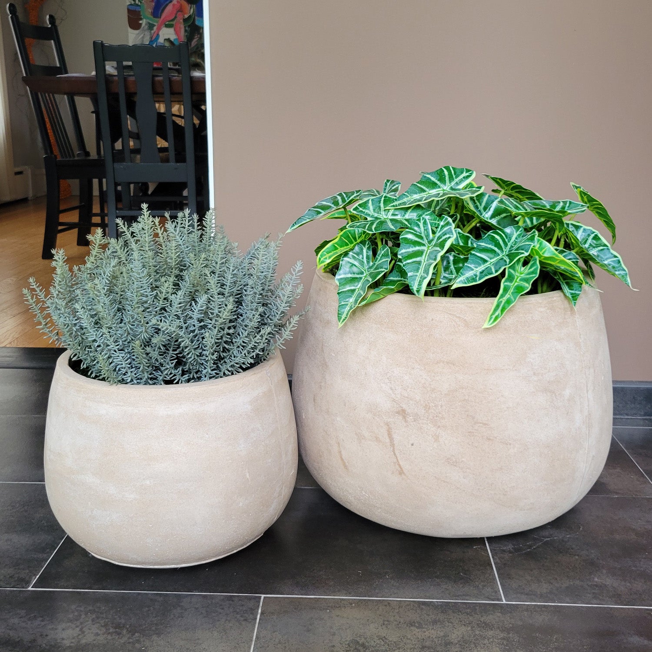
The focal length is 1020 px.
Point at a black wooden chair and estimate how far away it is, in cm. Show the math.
Position in the image: (148, 129)
Edges: (138, 45), (156, 213)
Span in pixels = √((156 - 138)² + (213 - 45)²) = 169 px
Real span ≈ 75.4 cm
Depth = focal length × real span / span in pixels = 1020 × 75.4 / 169 = 455.1 cm
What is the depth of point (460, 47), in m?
3.266
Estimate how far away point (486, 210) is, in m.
2.609
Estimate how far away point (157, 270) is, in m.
2.523
